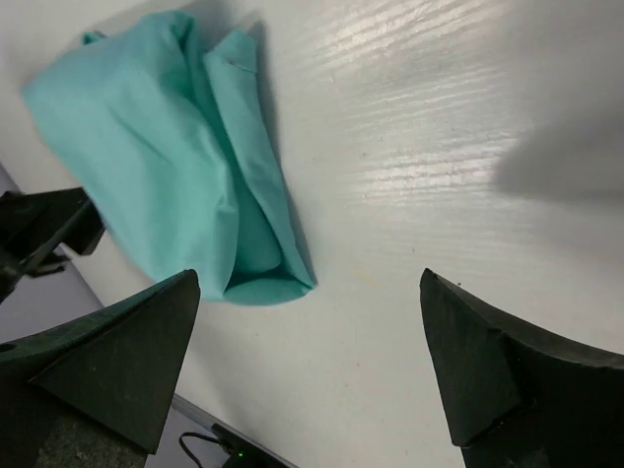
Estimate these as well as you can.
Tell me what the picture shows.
It shows a folded teal cloth on a pale, glossy surface, with your black gripper fingers in the lower corners.
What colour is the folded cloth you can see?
The cloth is teal.
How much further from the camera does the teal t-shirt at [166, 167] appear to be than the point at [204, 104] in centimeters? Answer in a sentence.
Seen from the camera, the teal t-shirt at [166, 167] lies further off than the point at [204, 104] by about 3.6 cm.
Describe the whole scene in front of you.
A folded, slightly rumpled piece of teal fabric lies on a pale, shiny surface. Two black gripper fingers reach in from the bottom corners, and another dark, jaw-like object touches the left side of the fabric. A thin black cable is visible beyond the surface's edge near the bottom.
